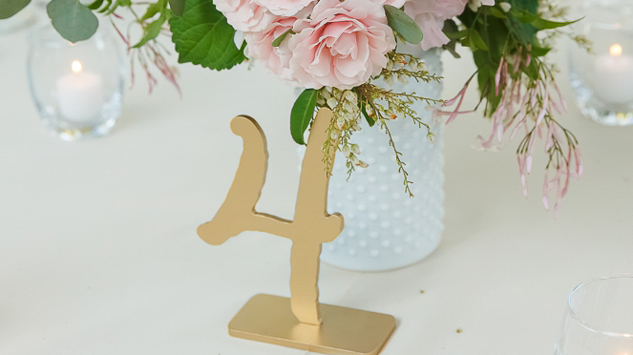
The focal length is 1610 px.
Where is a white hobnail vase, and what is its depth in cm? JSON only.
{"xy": [383, 191], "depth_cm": 98.6}
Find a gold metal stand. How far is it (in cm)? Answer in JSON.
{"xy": [303, 254], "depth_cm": 93.6}
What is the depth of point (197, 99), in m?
1.223
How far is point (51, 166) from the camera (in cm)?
112.8
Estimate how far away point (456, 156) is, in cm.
113.5
